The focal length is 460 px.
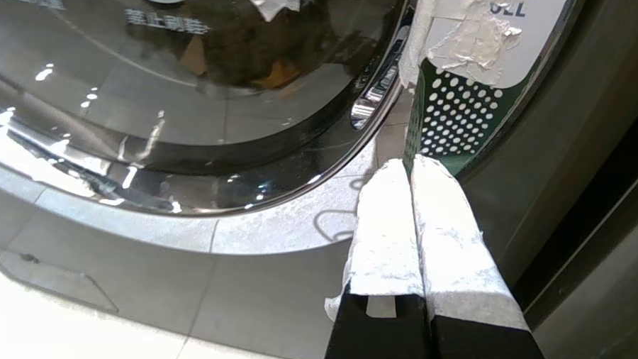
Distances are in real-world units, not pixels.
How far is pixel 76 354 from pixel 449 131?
2.098ft

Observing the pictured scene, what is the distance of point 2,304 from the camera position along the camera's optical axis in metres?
0.719

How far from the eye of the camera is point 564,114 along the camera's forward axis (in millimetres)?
256

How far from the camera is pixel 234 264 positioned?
473mm

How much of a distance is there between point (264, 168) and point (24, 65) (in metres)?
0.179

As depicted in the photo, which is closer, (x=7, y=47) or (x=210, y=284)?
(x=7, y=47)

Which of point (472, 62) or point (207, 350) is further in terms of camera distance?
point (207, 350)

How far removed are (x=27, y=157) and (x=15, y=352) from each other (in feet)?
1.371

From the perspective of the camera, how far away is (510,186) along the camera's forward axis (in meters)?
0.312

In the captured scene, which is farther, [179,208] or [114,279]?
[114,279]

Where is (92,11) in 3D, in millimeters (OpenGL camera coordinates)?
(-133, 99, -288)

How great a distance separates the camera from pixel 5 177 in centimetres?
41.0

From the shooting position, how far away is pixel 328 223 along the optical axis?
35.4 centimetres

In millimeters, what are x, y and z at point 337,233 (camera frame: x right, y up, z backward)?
(16, -41, -360)

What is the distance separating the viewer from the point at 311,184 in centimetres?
33.6

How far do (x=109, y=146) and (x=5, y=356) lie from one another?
1.515 ft

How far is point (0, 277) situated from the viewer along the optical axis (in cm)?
74.7

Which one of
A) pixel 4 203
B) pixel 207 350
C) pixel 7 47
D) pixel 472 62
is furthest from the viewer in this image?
pixel 207 350

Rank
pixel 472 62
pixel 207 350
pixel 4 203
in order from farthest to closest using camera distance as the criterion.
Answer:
pixel 207 350
pixel 4 203
pixel 472 62

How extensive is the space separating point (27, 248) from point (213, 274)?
0.772 feet

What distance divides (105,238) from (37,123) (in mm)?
141

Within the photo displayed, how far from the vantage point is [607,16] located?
0.677ft

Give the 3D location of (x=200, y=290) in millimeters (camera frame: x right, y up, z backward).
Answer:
(-134, -126, -538)
